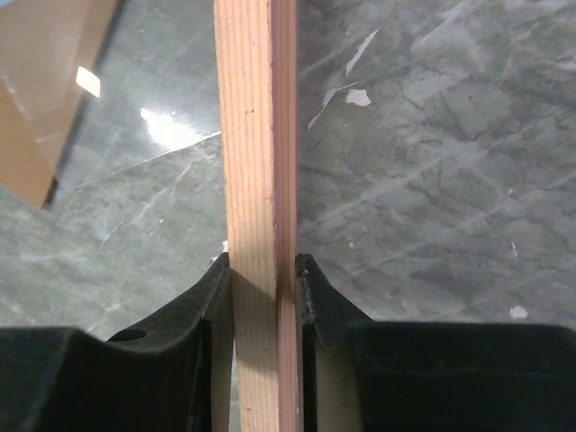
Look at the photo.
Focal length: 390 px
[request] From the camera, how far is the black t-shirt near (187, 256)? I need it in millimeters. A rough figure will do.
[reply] No black t-shirt in view, so I can't say.
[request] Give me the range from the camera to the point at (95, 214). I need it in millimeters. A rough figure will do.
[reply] Maybe 186 millimeters.
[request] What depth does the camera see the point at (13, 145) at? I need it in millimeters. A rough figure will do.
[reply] Depth: 174 millimeters.
